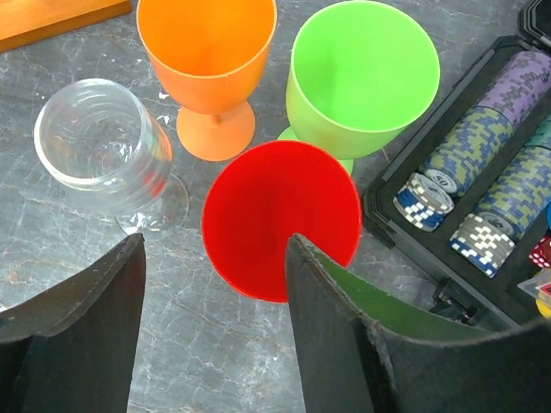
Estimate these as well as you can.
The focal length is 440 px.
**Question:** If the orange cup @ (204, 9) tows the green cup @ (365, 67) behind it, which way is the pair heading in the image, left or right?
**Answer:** Left.

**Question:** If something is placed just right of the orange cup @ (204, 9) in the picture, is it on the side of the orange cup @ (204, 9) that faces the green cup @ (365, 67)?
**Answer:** Yes.

